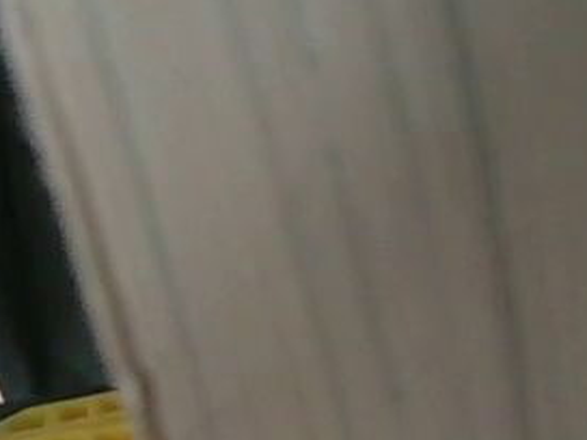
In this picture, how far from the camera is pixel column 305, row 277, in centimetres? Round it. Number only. 5
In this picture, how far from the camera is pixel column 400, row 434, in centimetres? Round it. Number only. 5
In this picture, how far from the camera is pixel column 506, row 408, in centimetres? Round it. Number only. 5
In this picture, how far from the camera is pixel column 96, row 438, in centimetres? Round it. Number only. 21
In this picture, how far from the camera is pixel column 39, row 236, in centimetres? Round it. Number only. 41
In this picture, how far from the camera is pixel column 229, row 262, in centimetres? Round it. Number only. 5
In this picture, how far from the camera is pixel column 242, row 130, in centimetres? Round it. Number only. 5
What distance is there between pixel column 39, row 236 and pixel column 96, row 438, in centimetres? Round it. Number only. 21
